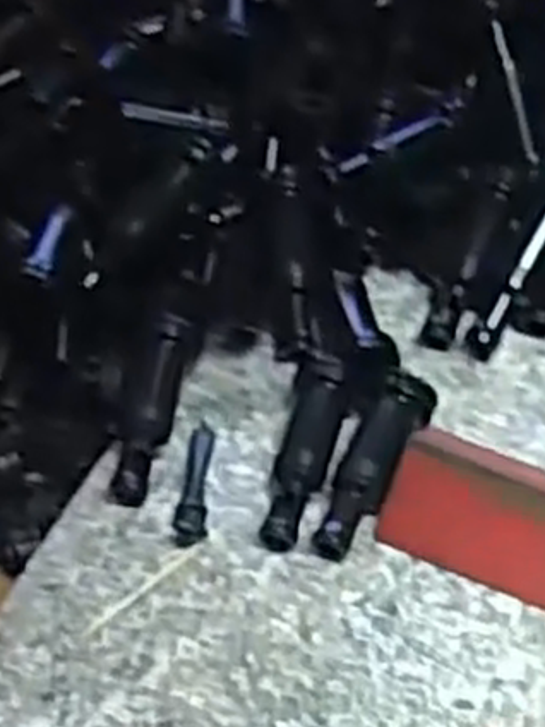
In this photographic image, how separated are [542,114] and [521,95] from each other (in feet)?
0.034

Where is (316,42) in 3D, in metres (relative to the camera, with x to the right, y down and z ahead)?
(0.016, -0.118, 0.507)

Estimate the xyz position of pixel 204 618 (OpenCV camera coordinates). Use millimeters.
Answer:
(-21, 80, 407)

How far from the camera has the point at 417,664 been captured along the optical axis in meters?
0.395

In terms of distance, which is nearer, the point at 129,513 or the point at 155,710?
the point at 155,710

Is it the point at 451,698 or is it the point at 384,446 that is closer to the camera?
the point at 451,698

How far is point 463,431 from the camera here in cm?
45.3

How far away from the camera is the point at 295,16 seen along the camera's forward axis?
1.664 feet

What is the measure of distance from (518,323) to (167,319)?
0.127 metres

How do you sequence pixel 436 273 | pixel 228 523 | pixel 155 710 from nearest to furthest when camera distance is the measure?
pixel 155 710
pixel 228 523
pixel 436 273

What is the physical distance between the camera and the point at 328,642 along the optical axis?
1.314ft

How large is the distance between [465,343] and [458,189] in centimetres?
5.7

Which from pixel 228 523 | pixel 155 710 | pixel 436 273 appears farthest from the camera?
pixel 436 273

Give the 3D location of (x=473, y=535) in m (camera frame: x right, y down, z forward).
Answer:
(0.065, 0.055, 0.416)

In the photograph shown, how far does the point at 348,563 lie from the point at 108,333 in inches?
4.75

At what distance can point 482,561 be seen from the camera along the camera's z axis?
41.6 cm

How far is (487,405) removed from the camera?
1.511 feet

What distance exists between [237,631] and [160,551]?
1.58 inches

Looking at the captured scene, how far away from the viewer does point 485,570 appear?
415 mm

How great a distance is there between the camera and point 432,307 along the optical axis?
48.5 cm

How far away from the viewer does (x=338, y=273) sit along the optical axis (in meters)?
0.488

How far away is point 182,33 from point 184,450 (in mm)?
181
